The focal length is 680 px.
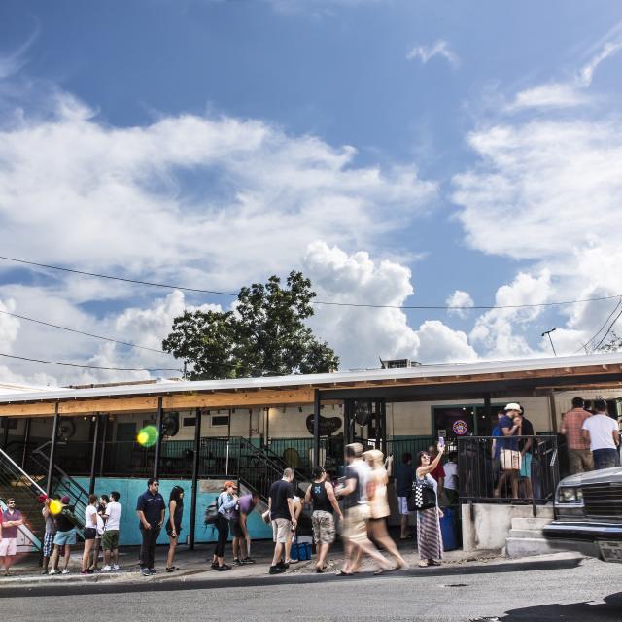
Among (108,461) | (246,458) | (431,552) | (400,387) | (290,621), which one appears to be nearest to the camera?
(290,621)

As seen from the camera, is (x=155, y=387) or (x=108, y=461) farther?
(x=108, y=461)

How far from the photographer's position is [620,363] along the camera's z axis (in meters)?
11.5

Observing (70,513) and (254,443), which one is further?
(254,443)

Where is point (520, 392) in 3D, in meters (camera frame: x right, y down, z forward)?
(5.13, 1.99, 16.59)

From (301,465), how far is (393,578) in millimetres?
10780

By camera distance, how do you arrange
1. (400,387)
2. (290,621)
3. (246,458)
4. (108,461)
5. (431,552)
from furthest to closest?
(108,461) > (246,458) > (400,387) > (431,552) > (290,621)

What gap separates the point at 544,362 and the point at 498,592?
5.59 meters

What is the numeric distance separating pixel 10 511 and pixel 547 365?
11.5m

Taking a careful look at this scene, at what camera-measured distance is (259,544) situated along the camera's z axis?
15.5 m

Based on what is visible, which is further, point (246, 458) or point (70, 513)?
point (246, 458)

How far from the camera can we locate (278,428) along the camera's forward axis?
20.9 m

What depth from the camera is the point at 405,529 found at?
13.4 meters

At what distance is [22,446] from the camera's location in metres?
23.8

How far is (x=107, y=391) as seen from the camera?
1662 centimetres

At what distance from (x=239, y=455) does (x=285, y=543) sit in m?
5.00

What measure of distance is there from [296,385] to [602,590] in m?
8.02

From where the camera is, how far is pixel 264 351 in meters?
38.7

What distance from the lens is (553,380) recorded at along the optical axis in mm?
12477

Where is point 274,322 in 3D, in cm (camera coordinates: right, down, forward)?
(-209, 64, 3884)

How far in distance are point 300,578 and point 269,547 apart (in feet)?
16.9

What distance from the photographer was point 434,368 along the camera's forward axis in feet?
41.8

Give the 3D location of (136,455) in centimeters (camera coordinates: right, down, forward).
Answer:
(-589, 488, 2291)
